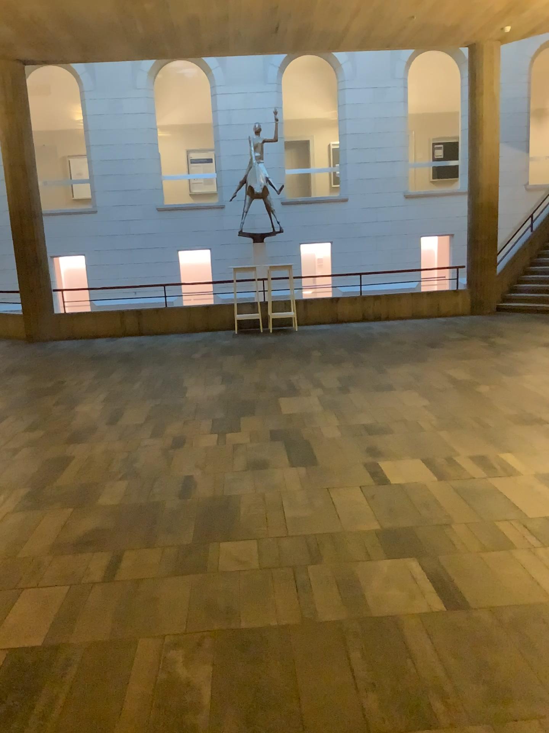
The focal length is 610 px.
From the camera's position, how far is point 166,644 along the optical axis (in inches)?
94.4

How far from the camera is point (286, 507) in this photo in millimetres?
3617

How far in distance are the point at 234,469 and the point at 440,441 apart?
1579mm

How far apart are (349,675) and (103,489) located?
2.29 m

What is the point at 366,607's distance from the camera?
8.47 ft

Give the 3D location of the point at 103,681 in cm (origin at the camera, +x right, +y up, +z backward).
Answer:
(-62, -118, -221)

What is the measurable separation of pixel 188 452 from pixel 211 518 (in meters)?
1.19

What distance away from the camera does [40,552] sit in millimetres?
3182

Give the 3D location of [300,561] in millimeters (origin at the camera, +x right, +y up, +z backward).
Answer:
(132, -995, -2984)

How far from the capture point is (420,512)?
343 centimetres

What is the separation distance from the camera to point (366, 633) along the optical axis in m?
2.41

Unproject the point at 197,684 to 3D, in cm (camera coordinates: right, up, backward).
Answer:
(-27, -117, -217)

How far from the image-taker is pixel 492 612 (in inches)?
98.3

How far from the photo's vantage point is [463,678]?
2139 millimetres

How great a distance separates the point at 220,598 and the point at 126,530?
918mm

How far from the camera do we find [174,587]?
2.80 meters
